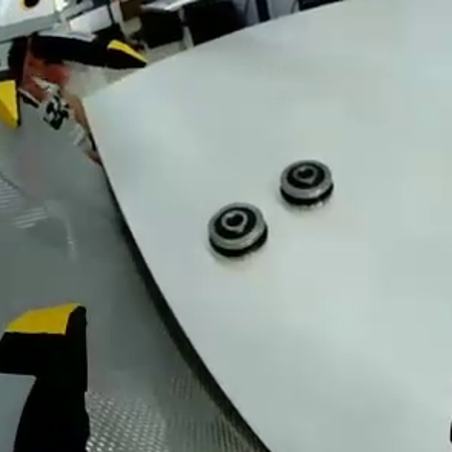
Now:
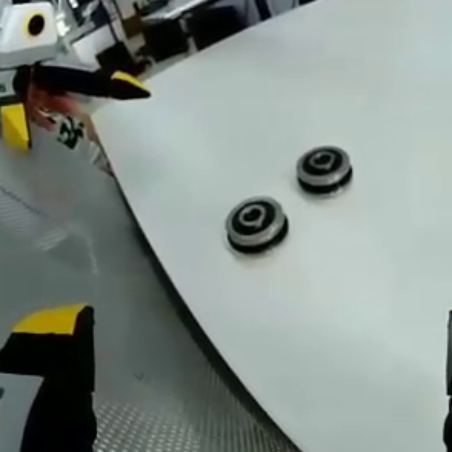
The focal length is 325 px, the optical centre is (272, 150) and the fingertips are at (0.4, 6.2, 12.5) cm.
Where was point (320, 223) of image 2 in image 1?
[300, 234]
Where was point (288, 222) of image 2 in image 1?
[268, 229]
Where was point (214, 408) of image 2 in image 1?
[181, 397]
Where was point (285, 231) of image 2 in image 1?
[265, 238]
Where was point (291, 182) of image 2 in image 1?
[274, 192]
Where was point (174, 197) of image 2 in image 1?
[160, 192]
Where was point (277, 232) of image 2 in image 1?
[257, 239]
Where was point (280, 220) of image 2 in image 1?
[260, 227]
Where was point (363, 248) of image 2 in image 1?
[338, 262]
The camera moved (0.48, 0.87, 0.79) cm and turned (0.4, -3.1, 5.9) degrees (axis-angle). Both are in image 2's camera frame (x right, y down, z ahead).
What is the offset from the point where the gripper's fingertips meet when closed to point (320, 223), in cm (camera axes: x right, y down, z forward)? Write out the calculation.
Same point in image 1: (300, 234)
Lens distortion: small
Without the rotation = (300, 234) rotated by (-0.4, 3.1, -5.9) degrees = (327, 233)
Shift in y = 233 - 223 = 10 px
Pixels from centre = 233 - 150 = 83 px
Depth = (focal length × move down - pixels from centre × move ahead) / shift = (325 × 0.87 - 83 × 0.79) / 10 = (282.75 - 65.57) / 10 = 217.18 / 10 = 21.7 cm
Right of the camera ≈ 3.3 cm
Down from the camera ≈ 5.0 cm
Offset = (right, down, depth) - fingertips = (3.3, 5.0, 21.7) - (0.4, 6.2, 12.5) = (2.9, -1.2, 9.2) cm
Would the fingertips close on that exact spot? no
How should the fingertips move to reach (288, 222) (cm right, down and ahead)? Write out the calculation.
Same point in image 1: (268, 229)
Lens distortion: small
Without the rotation = (268, 229) rotated by (-0.4, 3.1, -5.9) degrees = (294, 231)
Shift in y = 231 - 222 = 9 px, too small to triangulate
Depth by eye ≈ 22.4 cm
Right of the camera = (x - centre x) × depth / focal length = (288 - 272) × 22.4 / 325 = 1.1 cm
Down from the camera = (y - centre y) × depth / focal length = (222 - 150) × 22.4 / 325 = 5.0 cm
Offset = (right, down, depth) - fingertips = (1.1, 5.0, 22.4) - (0.4, 6.2, 12.5) = (0.7, -1.2, 9.9) cm
Would the fingertips close on that exact spot? no
